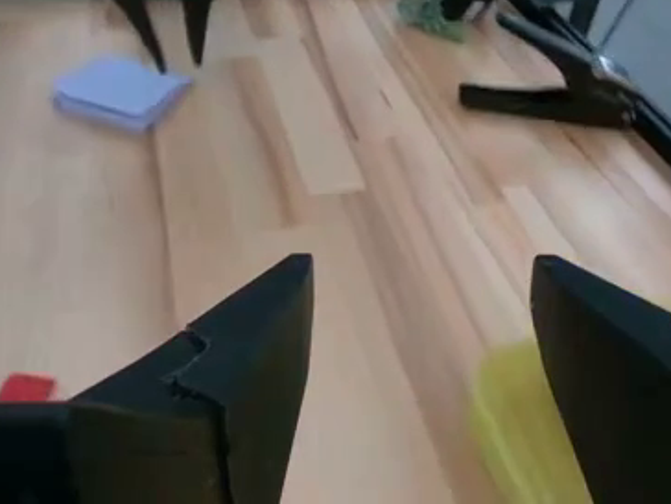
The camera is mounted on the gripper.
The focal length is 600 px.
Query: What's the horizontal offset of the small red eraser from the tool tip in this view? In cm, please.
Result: Left: 17.5 cm.
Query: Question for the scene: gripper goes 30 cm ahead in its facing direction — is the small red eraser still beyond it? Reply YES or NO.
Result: NO.
